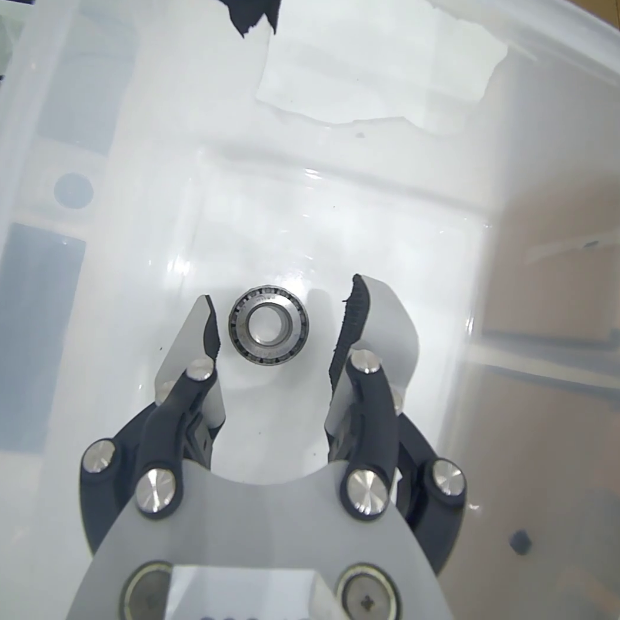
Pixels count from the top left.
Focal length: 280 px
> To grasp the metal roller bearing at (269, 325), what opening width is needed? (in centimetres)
Approx. 3.8 cm.
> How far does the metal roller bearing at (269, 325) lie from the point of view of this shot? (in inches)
Approx. 5.5 in.
